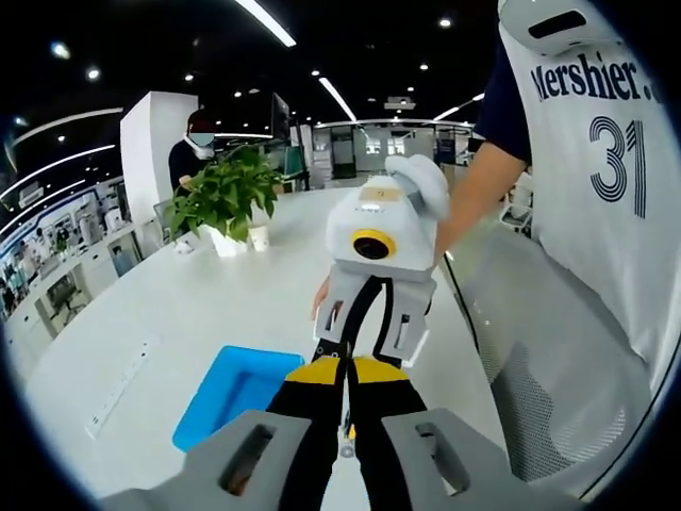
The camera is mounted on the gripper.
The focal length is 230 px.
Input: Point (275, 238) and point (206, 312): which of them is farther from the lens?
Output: point (275, 238)
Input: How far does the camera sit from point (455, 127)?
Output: ~4.77m
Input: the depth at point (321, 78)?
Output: ~3.22m
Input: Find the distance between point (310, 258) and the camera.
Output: ~0.62m
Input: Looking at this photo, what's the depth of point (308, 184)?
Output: ~1.88m
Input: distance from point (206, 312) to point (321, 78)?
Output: ~4.47m
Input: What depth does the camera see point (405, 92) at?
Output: ~3.95m
